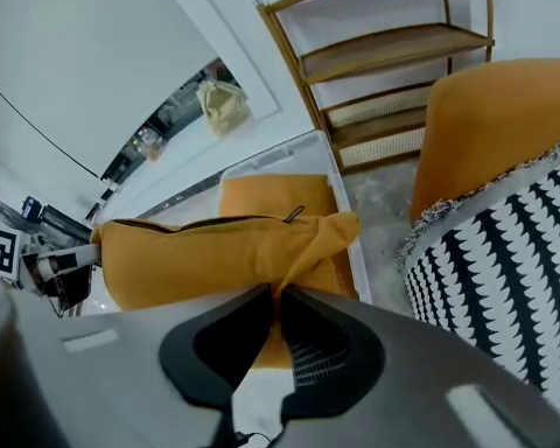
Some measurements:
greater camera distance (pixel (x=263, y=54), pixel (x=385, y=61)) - pixel (x=263, y=54)
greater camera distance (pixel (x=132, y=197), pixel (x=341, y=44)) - pixel (x=132, y=197)
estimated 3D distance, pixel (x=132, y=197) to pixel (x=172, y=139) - 0.665 m
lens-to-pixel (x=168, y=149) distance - 1.077 m
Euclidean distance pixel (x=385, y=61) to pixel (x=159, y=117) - 1.523 m
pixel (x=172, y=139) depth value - 1.112 m
